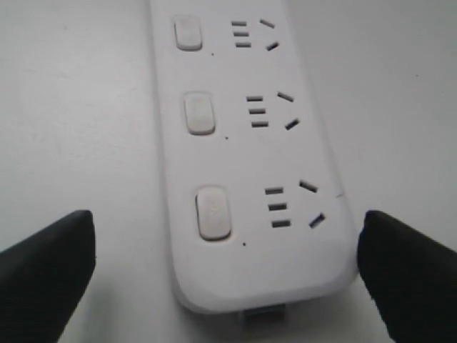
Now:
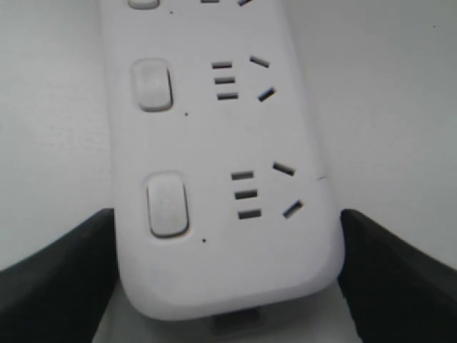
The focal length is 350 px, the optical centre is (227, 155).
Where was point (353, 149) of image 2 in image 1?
[344, 178]
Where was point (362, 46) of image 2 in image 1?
[355, 90]
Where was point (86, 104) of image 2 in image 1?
[115, 124]
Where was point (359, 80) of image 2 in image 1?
[351, 118]
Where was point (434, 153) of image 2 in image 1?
[415, 186]
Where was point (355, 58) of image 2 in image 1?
[348, 100]
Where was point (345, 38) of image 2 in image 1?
[341, 83]
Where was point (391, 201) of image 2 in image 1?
hidden
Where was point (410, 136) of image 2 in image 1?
[395, 170]
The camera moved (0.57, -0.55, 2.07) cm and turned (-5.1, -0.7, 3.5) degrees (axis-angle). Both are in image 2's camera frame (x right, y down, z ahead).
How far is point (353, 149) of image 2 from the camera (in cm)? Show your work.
In image 1: (344, 178)
Lens distortion: small
Corrected for the turn = (344, 178) rotated by (5.1, 0.7, -3.5) degrees = (349, 140)
Parallax in y = 140 - 149 = -9 px, too small to triangulate
Depth by eye ≈ 15.2 cm
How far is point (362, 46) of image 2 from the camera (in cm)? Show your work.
In image 1: (355, 90)
Lens distortion: small
Corrected for the turn = (355, 90) rotated by (5.1, 0.7, -3.5) degrees = (357, 49)
Parallax in x = 357 - 362 = -5 px, too small to triangulate
Depth by eye ≈ 17.1 cm
